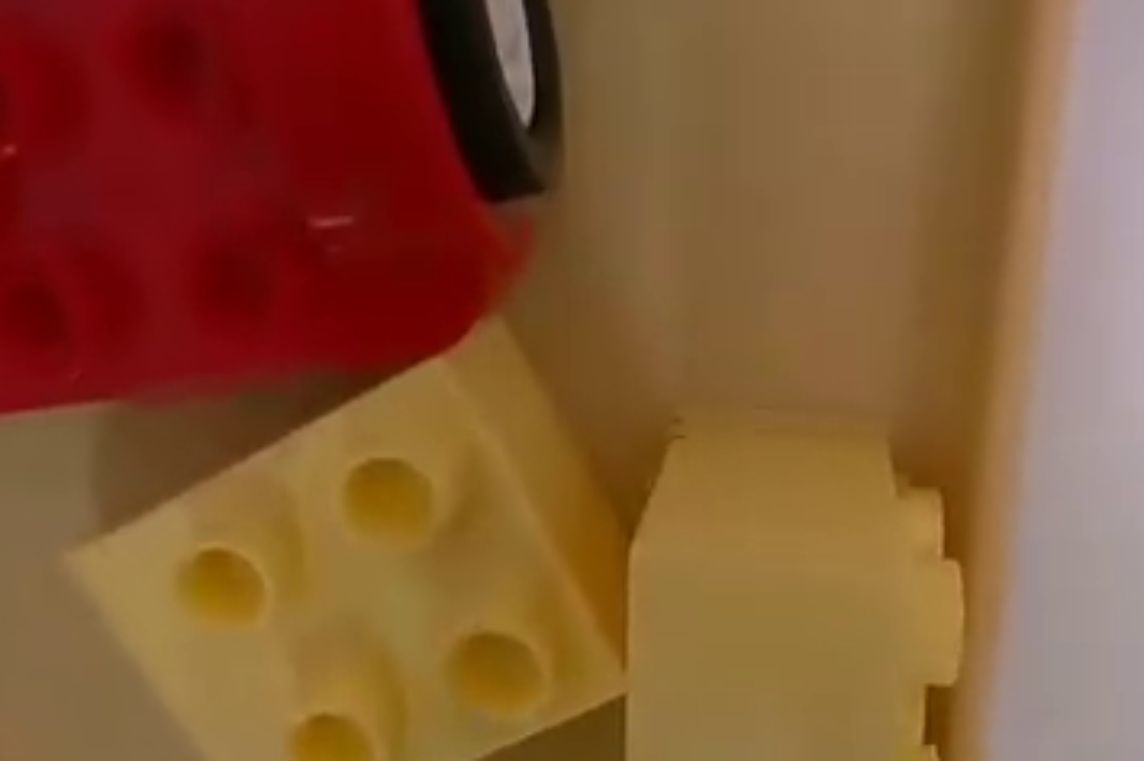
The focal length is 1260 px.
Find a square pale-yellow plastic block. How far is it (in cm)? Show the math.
Location: (436, 572)
Endpoints: (175, 717), (599, 483)
Span in the image = sqrt((599 - 175)^2 + (717 - 483)^2) = 484 px
Physical span ≈ 4.2 cm
Distance = focal length * physical span / span in the image = 1260 * 4.2 / 484 = 10.9 cm
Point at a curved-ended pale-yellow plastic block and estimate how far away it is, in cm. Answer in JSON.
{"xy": [762, 711], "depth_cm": 9.2}
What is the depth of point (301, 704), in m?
0.107
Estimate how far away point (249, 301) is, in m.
0.091
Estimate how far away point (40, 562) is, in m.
0.129
